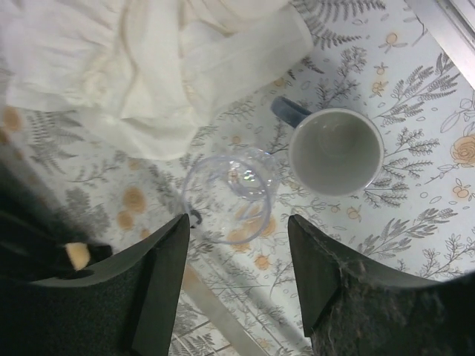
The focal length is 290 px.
Q: Would the right arm have the shorter reach to the mug, if arms stood at the photo's left and right edges? Answer in JSON.
A: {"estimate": "yes"}
Q: If someone accidentally deleted half the image and the part of the cloth at (x=145, y=68) survived, which half went, right or left? Answer in JSON.
A: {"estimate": "right"}
